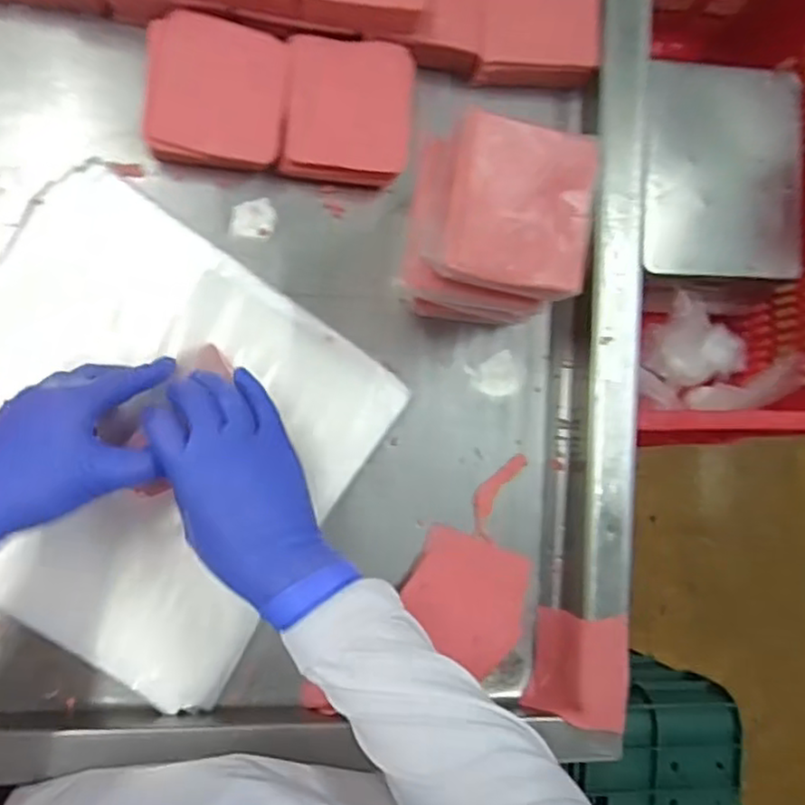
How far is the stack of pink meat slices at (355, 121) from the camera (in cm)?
51.2
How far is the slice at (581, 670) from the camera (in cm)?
53.0
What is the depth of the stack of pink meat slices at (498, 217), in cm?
43.3
